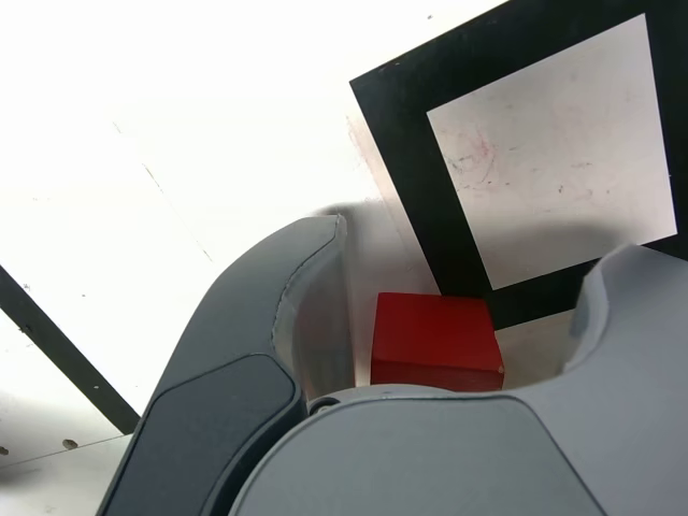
Operator: What depth would a depth sensor at the camera report for the red cube near (436, 342)?
A: 24.7 centimetres
B: 13.5 centimetres
C: 45.1 centimetres
Robot: B
Operator: Could you check which is nearer to the camera, pixel (119, 344) or pixel (464, 89)?
A: pixel (119, 344)
B: pixel (464, 89)
Robot: B
Operator: Determine the distance from the red cube near (436, 342) to pixel (665, 114).
A: 4.8 centimetres
B: 9.5 centimetres
C: 19.0 centimetres
Robot: B
Operator: distance from camera to pixel (414, 486)?
A: 10.3 centimetres
B: 5.1 centimetres
Robot: B
Operator: Camera-to-pixel (665, 114) range?
A: 5.9 centimetres
B: 12.1 centimetres
Robot: B
Operator: What's the depth to pixel (212, 251)?
A: 26.0 centimetres
B: 16.4 centimetres
Robot: B
Operator: Compute the depth of pixel (210, 416) in camera coordinates.
A: 3.6 centimetres
B: 1.9 centimetres
C: 12.9 centimetres
D: 6.8 centimetres
Robot: D
